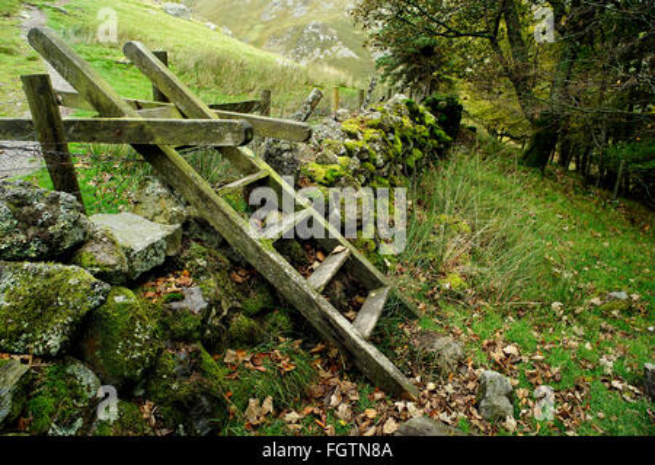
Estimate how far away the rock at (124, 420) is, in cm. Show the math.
Edges: (91, 432), (152, 432)
True span ≈ 37.2 cm
Apparent span = 152 - 91 = 61 px
Focal length ≈ 360 px
Distance = focal length · true span / apparent span = 360 · 37.2 / 61 = 219.5 cm
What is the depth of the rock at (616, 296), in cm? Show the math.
Edges: (606, 294), (628, 295)
True span ≈ 32.8 cm
Apparent span = √((628 - 606)² + (295 - 294)²) = 22 px
Distance = focal length · true span / apparent span = 360 · 32.8 / 22 = 536.7 cm
